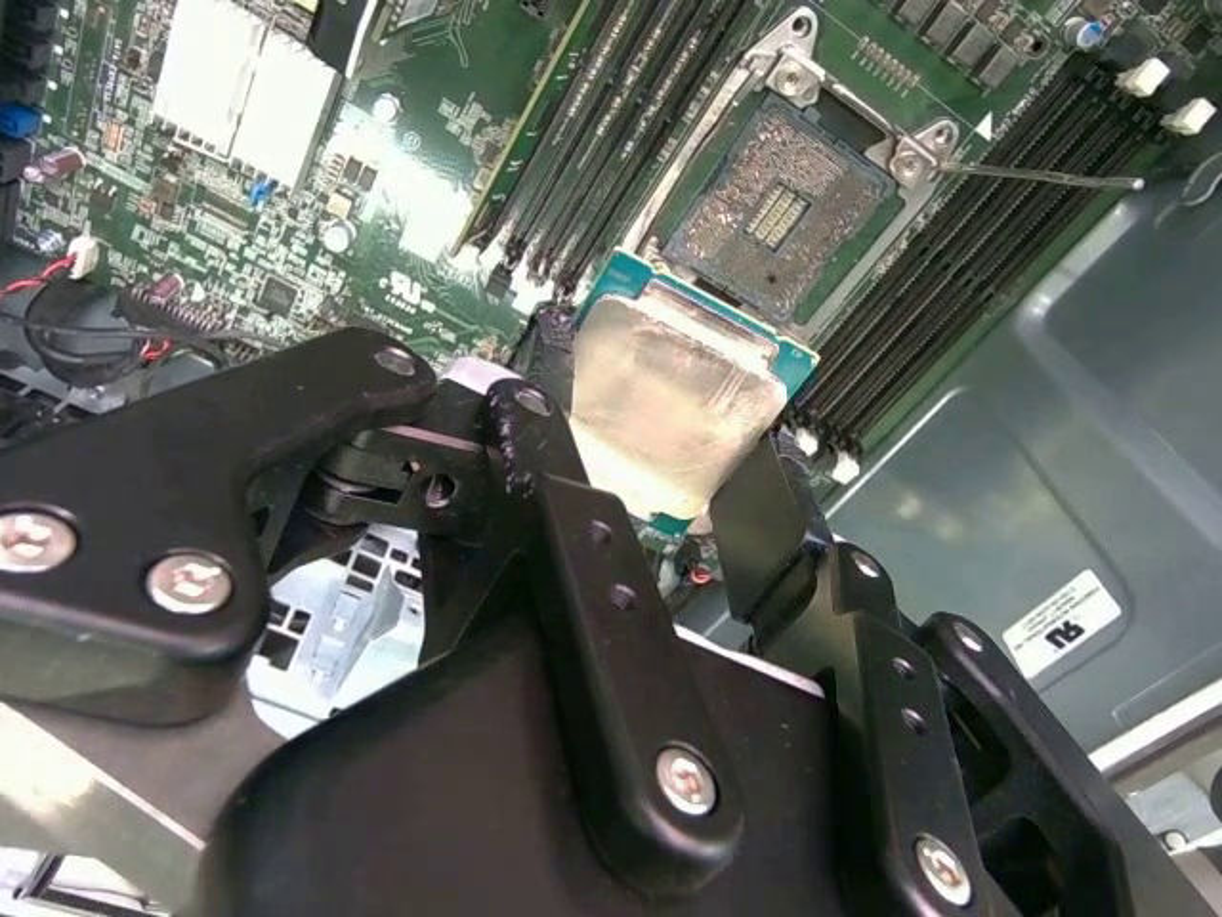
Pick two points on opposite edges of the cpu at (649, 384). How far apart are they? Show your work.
True size ≈ 4.2 cm
Edges: (576, 335), (749, 450)
Size in the image = √((749 - 576)² + (450 - 335)²) = 208 px
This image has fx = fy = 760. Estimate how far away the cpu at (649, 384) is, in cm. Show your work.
Distance = focal length × true size / size in the image = 760 × 4.2 / 208 = 15.3 cm
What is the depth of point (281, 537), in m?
0.10
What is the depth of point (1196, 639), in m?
0.17
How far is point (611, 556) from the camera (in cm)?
8.4
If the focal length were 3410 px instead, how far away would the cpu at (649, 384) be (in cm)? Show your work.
Distance = focal length × true size / size in the image = 3410 × 4.2 / 208 = 68.9 cm
